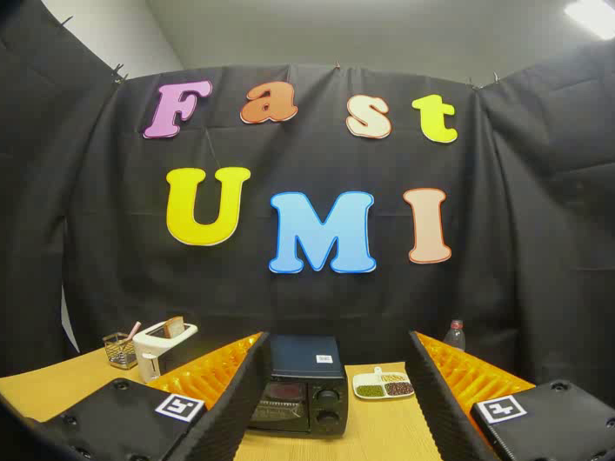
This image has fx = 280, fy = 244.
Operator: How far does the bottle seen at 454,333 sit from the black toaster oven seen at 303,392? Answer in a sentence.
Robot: The black toaster oven seen at 303,392 and the bottle seen at 454,333 are 40.6 cm apart.
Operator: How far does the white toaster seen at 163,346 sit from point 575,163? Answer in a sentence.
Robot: Point 575,163 and the white toaster seen at 163,346 are 133.5 cm apart.
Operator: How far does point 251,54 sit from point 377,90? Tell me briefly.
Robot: Point 377,90 and point 251,54 are 154.9 cm apart.
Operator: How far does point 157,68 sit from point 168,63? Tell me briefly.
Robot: Point 168,63 and point 157,68 are 22.5 cm apart.
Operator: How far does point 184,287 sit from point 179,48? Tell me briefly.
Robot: Point 179,48 and point 184,287 are 243.6 cm apart.
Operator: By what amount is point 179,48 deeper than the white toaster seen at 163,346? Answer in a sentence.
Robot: The additional distance from the camera to point 179,48, beyond the white toaster seen at 163,346, is 127.6 cm.
